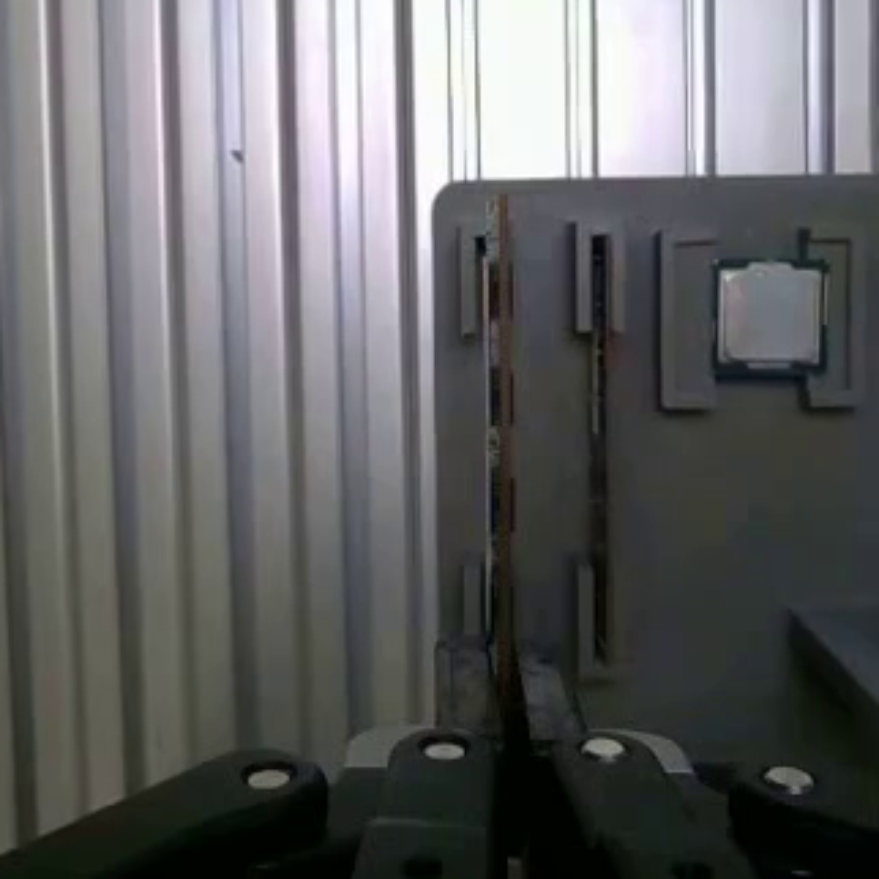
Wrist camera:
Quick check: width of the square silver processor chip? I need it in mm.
34 mm.

